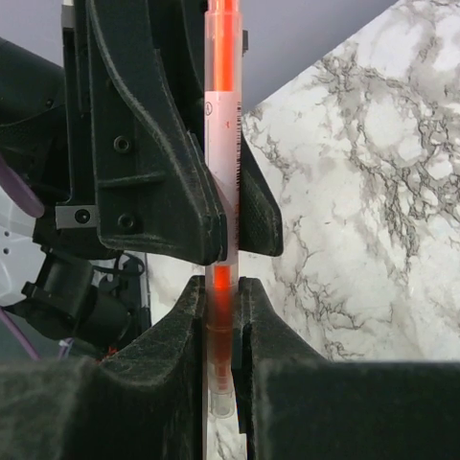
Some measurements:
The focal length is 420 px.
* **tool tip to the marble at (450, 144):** 33.3 centimeters.
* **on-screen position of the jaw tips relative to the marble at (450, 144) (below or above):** Below.
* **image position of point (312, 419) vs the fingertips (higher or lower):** Lower.
